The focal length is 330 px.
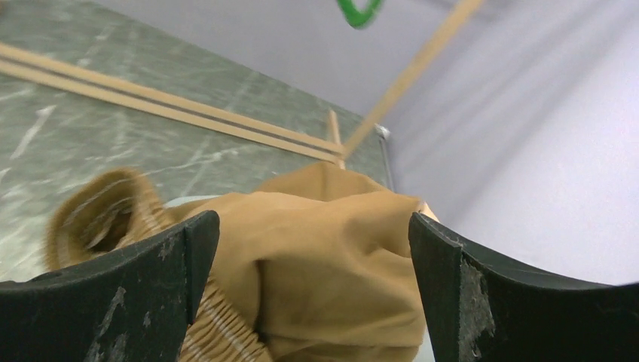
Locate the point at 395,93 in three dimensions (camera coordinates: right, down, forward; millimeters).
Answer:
(117, -143, 546)

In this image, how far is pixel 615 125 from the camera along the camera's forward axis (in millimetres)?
421

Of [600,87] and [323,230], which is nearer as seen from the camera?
[323,230]

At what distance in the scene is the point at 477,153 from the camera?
0.61 meters

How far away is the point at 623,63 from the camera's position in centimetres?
43.3

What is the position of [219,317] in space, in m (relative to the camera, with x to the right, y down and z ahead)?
(-0.064, 0.083, 0.196)

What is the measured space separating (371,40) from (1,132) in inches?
24.61

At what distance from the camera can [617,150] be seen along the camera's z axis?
0.41 meters

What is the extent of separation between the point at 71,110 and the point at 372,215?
19.07 inches

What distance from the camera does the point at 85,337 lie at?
0.07 metres

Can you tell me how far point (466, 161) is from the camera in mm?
624

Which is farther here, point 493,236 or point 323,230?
point 493,236

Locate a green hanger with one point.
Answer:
(356,13)

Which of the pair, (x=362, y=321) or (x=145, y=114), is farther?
(x=145, y=114)

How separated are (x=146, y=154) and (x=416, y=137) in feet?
1.86

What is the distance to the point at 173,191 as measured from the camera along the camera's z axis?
47.1 cm

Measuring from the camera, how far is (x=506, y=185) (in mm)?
535

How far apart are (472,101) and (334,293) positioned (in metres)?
0.59
